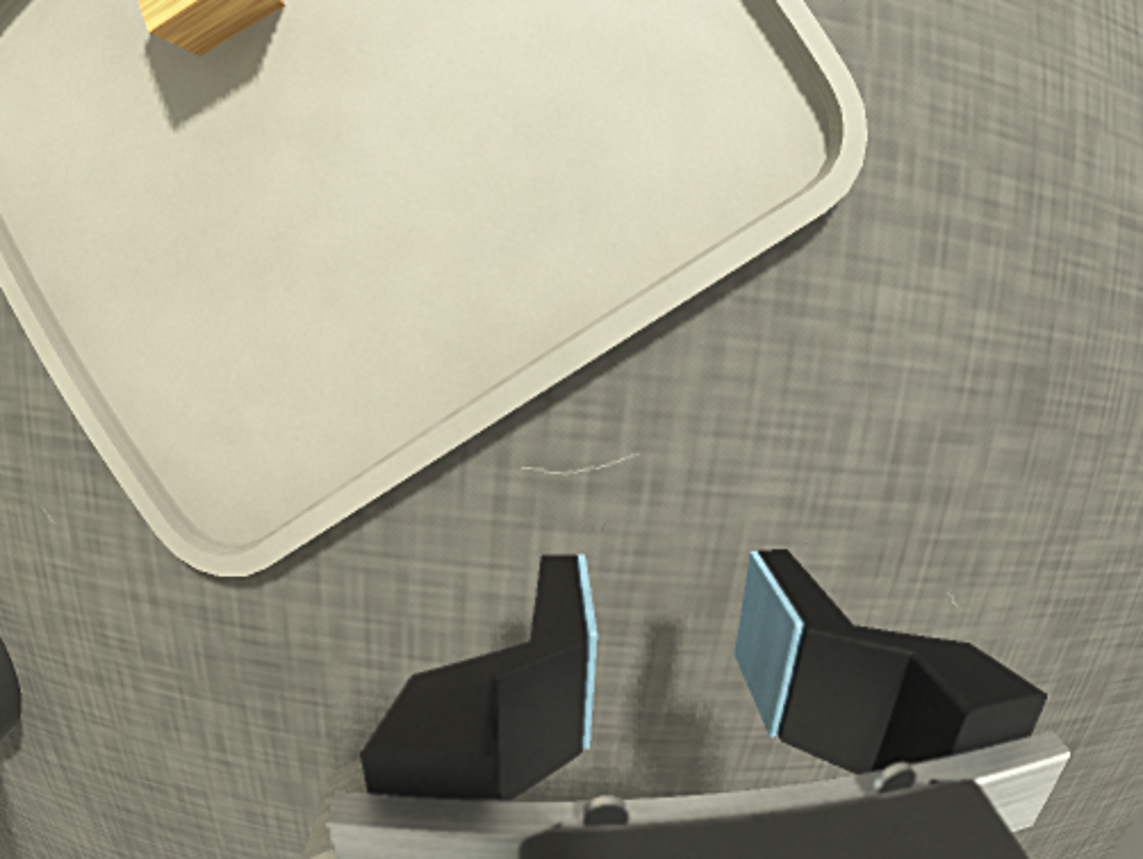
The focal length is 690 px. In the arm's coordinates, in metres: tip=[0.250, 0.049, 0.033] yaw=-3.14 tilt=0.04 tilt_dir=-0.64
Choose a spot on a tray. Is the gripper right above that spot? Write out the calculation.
Tray: pixel (376, 165)
Where the gripper would land: (634, 507)
Error right in the image ≈ -0.063 m
Error up in the image ≈ 0.083 m
Image right, in the arm's axes = (cos(yaw), sin(yaw)) = (cos(-3.14), sin(-3.14)) = (-1.000, -0.002)
Image up, in the arm's axes = (-sin(yaw), cos(yaw)) = (0.002, -1.000)
Move = error right × image right + error up × image up = -0.063 × (-1.000, -0.002) + 0.083 × (0.002, -1.000) = (0.063, -0.083) m
Target = tip + move = (0.250, 0.049) + (0.063, -0.083) = (0.313, -0.034) m
Distance to move = √(0.063² + (-0.083)²) = 0.104 m
Lined up (within 0.02 m)? 0.104 ≥ 0.02, so no
